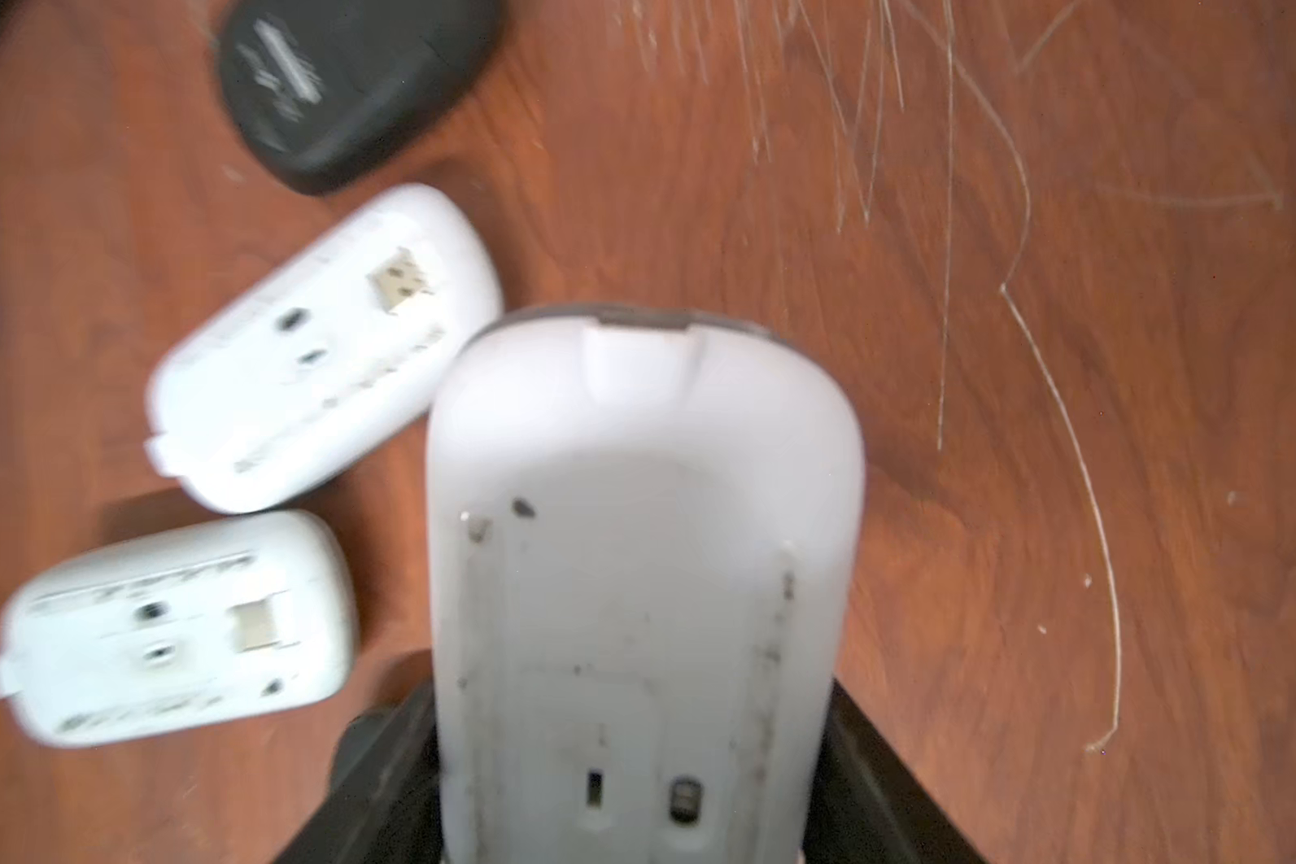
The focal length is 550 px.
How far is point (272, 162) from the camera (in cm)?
16.1
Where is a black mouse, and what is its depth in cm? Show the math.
Position in the image: (365, 22)
Edges: (217, 54), (490, 54)
Size in the image = 490 - 217 = 273 px
True size ≈ 7.8 cm
Depth = focal length * true size / size in the image = 550 * 7.8 / 273 = 15.7 cm
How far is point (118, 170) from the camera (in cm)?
19.0
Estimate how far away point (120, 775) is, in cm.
18.8
